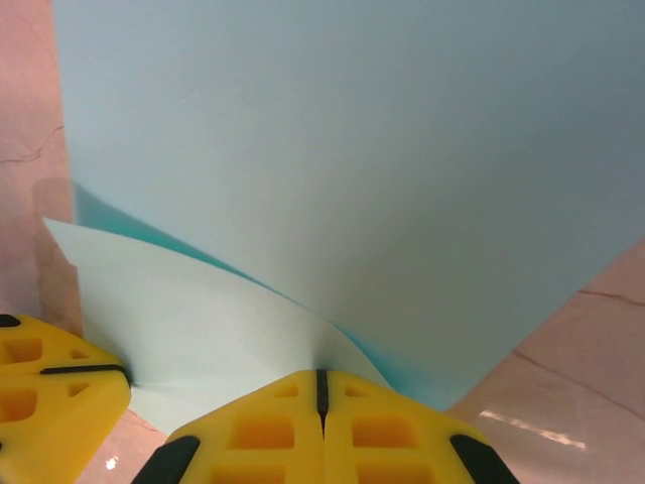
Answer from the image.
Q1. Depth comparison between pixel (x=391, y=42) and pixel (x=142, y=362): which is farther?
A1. Pixel (x=142, y=362) is further.

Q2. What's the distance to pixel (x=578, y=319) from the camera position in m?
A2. Estimated at 0.063 metres.

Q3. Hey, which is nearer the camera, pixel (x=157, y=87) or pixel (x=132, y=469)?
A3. Closer: pixel (x=157, y=87)

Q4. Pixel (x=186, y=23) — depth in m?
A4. Pixel (x=186, y=23) sits about 0.067 metres away.

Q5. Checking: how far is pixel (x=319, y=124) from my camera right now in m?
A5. Estimated at 0.066 metres.

